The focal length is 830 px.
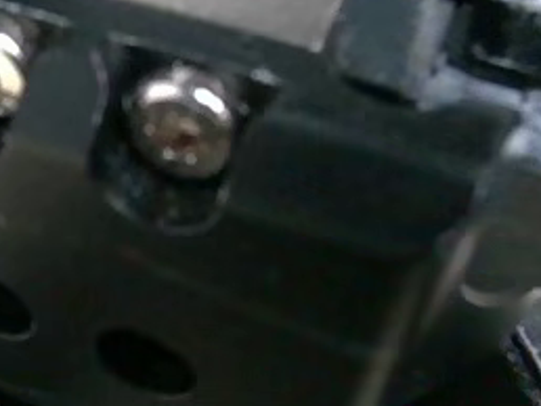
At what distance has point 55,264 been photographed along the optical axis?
0.05 meters

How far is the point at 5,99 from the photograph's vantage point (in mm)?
48

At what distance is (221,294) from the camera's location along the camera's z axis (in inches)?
1.95

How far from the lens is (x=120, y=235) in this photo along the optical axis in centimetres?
4.8

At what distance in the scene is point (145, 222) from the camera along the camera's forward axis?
0.05 metres

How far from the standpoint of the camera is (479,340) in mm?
59

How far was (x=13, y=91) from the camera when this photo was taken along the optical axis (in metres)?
0.05

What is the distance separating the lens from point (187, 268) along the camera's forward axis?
49 mm

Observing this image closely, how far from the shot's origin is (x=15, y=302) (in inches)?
2.20
